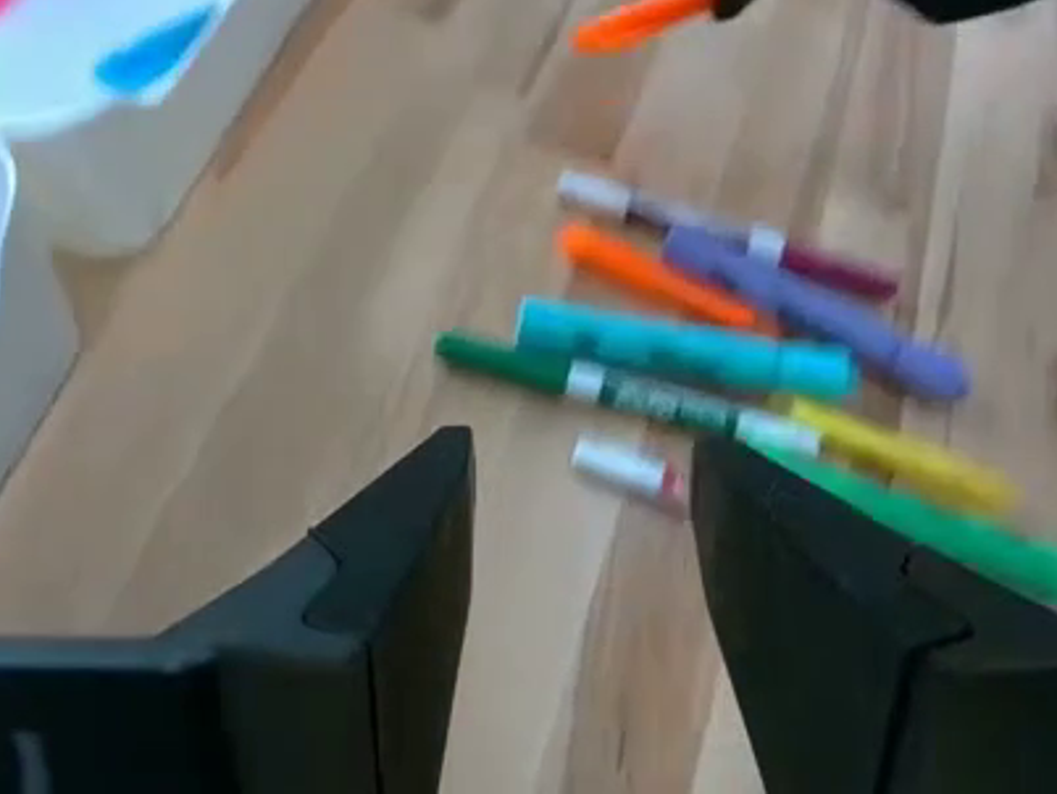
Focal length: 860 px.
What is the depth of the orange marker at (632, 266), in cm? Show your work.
Real size ≈ 8.1 cm
Opposite edges: (557, 234), (757, 321)
Size in pixels = sqrt((757 - 557)^2 + (321 - 234)^2) = 218 px
Depth = focal length * real size / size in pixels = 860 * 8.1 / 218 = 32.0 cm
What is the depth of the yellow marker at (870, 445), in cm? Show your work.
Real size ≈ 8.5 cm
Opposite edges: (786, 408), (1013, 507)
Size in pixels = sqrt((1013 - 786)^2 + (507 - 408)^2) = 248 px
Depth = focal length * real size / size in pixels = 860 * 8.5 / 248 = 29.5 cm
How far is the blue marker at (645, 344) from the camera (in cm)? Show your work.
Real size ≈ 12.0 cm
Opposite edges: (520, 324), (855, 379)
Size in pixels = sqrt((855 - 520)^2 + (379 - 324)^2) = 339 px
Depth = focal length * real size / size in pixels = 860 * 12.0 / 339 = 30.4 cm
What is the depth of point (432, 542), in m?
0.074
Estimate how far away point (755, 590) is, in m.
0.086
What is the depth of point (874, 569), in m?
0.070
